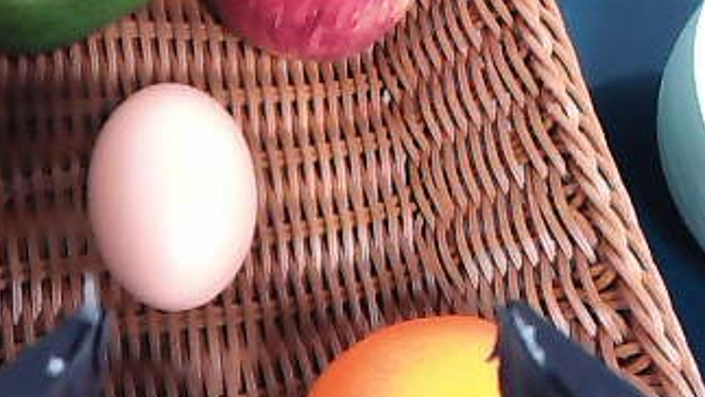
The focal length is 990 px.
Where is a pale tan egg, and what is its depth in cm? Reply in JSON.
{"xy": [175, 197], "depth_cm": 24.3}
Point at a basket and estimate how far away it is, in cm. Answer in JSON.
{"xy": [441, 179], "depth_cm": 30.1}
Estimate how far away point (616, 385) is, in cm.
10.3
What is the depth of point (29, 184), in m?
0.273
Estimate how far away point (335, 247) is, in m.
0.292
